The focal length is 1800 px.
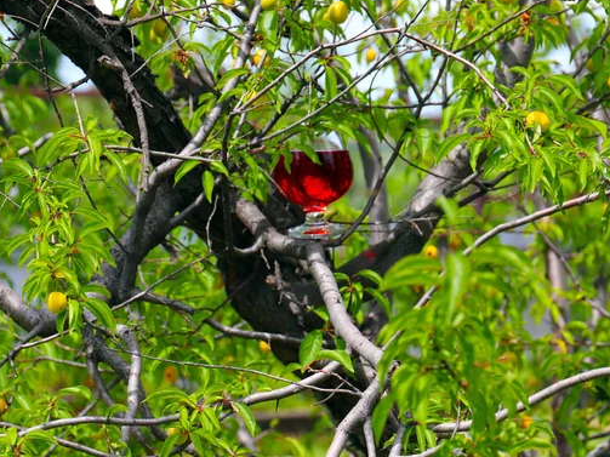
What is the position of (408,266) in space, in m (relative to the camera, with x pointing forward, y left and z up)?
(1.85, -0.11, -0.04)

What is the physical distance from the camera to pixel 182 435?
3276mm

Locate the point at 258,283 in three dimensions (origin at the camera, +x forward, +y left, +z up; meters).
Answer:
(4.53, 0.12, -0.14)

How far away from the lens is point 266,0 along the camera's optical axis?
3.86 meters

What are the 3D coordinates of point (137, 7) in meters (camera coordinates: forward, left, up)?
(4.41, 0.41, 0.54)

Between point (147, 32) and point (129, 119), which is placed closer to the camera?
point (129, 119)

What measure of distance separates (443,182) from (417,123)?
357mm

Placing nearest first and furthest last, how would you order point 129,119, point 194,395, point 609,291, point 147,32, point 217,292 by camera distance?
point 194,395 < point 129,119 < point 147,32 < point 217,292 < point 609,291

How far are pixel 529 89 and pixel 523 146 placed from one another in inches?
10.0

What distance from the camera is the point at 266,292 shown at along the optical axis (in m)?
4.48

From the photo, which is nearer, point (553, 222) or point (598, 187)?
point (598, 187)

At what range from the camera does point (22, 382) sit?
4.24 meters

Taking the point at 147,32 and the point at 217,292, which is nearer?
the point at 147,32

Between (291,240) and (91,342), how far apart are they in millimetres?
533

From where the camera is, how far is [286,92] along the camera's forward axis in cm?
418

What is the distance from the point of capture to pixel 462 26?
425cm

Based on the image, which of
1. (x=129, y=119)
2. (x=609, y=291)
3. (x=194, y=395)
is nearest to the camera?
(x=194, y=395)

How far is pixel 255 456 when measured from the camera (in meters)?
3.84

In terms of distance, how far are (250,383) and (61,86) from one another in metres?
0.84

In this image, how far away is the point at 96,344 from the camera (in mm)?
3781

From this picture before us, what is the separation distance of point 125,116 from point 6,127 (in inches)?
83.1

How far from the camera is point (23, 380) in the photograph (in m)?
4.08

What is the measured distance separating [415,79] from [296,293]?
208 centimetres
